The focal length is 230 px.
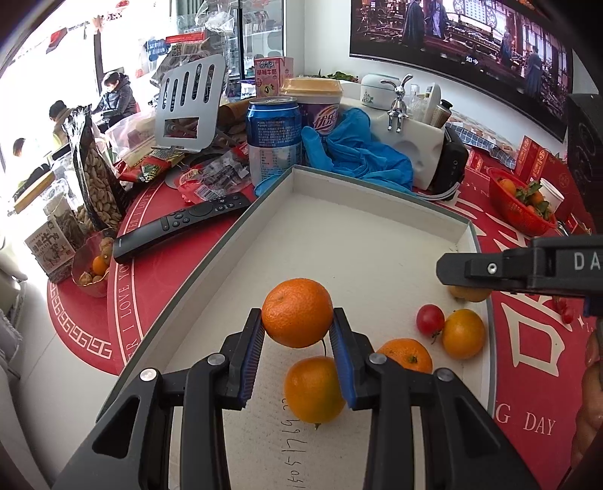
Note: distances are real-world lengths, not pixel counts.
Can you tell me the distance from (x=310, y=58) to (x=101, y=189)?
2.082 metres

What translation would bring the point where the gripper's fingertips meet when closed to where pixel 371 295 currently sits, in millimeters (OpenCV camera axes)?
(59, -5, 40)

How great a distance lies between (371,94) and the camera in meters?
0.238

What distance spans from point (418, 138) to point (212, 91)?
0.870 ft

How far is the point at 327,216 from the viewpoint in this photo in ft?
0.768

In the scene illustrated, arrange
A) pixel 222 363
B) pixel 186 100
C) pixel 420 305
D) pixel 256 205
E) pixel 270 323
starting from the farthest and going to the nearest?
1. pixel 186 100
2. pixel 256 205
3. pixel 420 305
4. pixel 270 323
5. pixel 222 363

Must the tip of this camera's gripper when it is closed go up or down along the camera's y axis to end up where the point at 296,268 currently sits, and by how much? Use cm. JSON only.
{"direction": "up", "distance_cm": 2.6}

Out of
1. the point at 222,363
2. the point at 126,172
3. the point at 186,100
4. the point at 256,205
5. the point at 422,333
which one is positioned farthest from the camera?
the point at 126,172

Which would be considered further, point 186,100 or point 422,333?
point 186,100

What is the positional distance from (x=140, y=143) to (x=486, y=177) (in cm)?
72.7

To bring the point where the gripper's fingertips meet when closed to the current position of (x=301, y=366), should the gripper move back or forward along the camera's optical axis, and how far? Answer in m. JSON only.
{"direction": "back", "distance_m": 0.022}

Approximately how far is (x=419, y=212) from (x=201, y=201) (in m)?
0.243

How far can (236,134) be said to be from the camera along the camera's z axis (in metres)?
0.340

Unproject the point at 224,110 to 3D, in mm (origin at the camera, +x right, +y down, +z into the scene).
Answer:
(-110, -227, 292)

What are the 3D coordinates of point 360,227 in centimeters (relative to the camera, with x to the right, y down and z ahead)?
(6.4, -3.0, 22.5)

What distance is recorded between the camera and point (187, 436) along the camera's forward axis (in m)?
0.042

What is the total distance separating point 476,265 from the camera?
9.2 centimetres

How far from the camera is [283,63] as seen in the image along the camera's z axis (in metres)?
0.229

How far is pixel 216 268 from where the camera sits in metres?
0.163

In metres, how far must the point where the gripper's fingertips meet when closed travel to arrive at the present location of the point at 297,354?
0.029

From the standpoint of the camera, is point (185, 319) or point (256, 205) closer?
point (185, 319)

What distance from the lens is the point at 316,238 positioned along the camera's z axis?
0.698ft

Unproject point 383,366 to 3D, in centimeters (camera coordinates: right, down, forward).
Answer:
(3.1, 3.9, 7.2)

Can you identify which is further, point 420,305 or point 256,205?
point 256,205

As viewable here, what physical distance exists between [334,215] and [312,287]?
0.144 meters

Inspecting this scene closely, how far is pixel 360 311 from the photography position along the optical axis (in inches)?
6.36

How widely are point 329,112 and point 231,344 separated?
0.271 m
